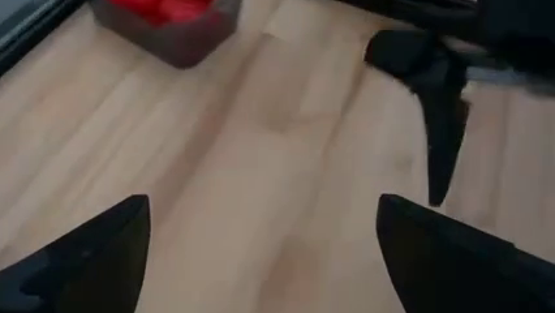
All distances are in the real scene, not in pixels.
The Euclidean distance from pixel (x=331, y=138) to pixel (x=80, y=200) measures 27.8 centimetres.
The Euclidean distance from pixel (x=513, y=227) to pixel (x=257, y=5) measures 42.0 centimetres.
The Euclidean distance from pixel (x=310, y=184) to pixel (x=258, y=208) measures 6.3 centimetres.
